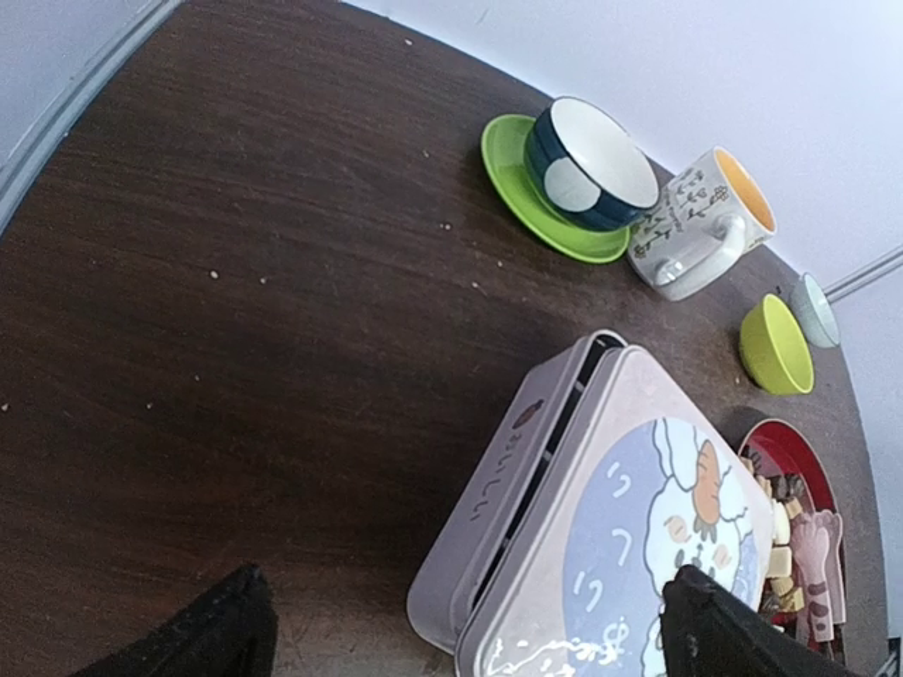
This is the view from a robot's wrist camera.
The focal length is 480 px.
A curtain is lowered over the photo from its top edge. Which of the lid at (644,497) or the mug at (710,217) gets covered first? The mug
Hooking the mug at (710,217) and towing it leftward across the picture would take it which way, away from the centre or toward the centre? Toward the centre
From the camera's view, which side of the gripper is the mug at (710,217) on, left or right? Right
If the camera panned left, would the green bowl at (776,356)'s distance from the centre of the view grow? Yes
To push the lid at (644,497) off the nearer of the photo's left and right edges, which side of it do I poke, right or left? Left
